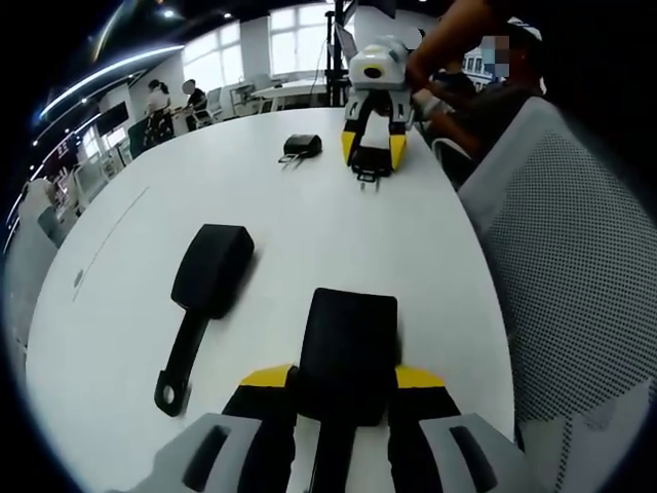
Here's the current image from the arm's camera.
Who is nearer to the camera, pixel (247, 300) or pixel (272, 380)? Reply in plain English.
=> Of pixel (247, 300) and pixel (272, 380), the lower depth value goes to pixel (272, 380).
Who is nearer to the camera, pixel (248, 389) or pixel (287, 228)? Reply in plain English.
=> Of pixel (248, 389) and pixel (287, 228), the one in front from the camera's view is pixel (248, 389).
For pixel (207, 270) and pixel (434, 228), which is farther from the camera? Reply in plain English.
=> Checking pixel (207, 270) against pixel (434, 228), the farther from the camera turns out to be pixel (434, 228).
